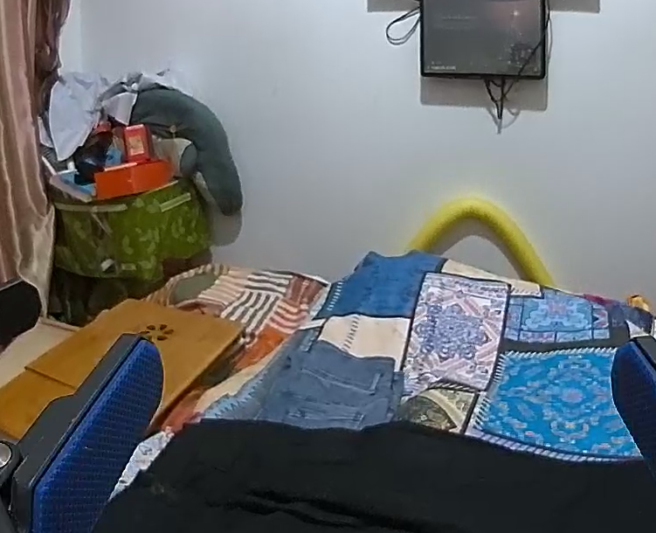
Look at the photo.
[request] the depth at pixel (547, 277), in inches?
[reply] 69.5 in
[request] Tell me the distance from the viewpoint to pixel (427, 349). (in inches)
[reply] 36.5 in
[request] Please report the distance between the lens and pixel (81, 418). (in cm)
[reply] 9.3 cm
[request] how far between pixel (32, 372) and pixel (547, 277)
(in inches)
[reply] 62.3 in
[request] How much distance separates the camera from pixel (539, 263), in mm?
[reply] 1756 mm
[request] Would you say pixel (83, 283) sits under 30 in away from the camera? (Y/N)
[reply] N
